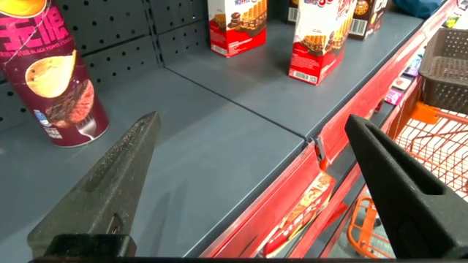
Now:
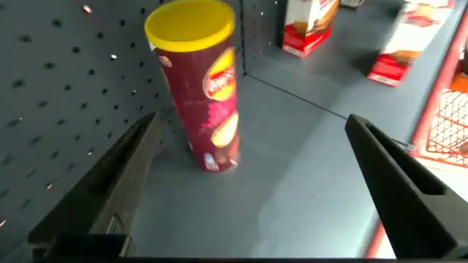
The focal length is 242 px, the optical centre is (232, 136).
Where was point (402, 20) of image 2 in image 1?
[303, 0]
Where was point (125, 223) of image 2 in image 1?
on the gripper
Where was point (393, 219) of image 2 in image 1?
on the gripper
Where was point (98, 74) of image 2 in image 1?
out of view
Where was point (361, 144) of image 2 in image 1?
on the gripper
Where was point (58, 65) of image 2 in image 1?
out of view
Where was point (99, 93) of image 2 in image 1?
out of view
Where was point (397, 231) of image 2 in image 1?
on the gripper
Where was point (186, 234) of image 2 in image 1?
out of view
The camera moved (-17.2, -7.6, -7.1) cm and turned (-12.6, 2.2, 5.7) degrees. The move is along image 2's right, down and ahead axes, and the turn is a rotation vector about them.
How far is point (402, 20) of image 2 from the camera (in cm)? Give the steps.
Match in image 1: (303, 0)
Lens distortion: small
Without the rotation = (303, 0) rotated by (12.6, -2.2, -5.7) degrees = (285, -87)
Disparity in x = 285 - 402 = -117 px
Pixels from centre = 285 - 232 = 53 px
Depth = (focal length × move right - pixels from centre × move ahead) / disparity = (242 × (-17.2) - 53 × (-7.1)) / (-117) = (-4162.4 - (-376.3)) / (-117) = -3786.1 / (-117) = 32.4 cm
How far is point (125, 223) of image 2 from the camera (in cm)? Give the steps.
Match in image 1: it moves with the camera, so can't triangulate
Depth by eye ≈ 8.5 cm
